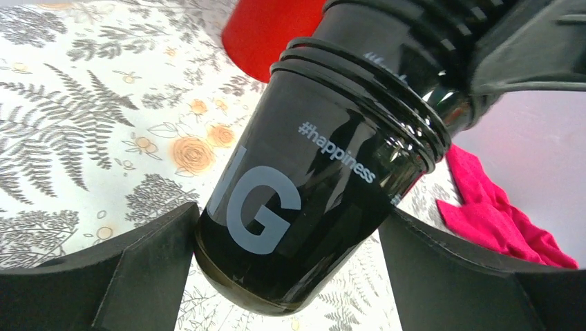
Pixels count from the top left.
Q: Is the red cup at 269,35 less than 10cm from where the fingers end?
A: no
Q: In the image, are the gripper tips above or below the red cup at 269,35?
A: below
